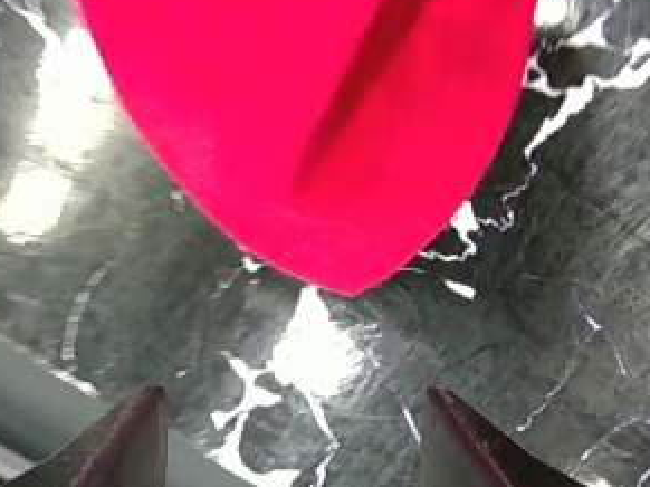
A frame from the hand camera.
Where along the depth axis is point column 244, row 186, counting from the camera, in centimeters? Approximately 14.7 cm.
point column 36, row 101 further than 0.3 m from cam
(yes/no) No
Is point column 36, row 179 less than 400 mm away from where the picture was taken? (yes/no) Yes
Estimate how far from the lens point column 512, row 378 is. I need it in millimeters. I'd estimate 180 mm.
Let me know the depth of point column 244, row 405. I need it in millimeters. That's 190 mm.
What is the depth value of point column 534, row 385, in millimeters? I'd estimate 180 mm.
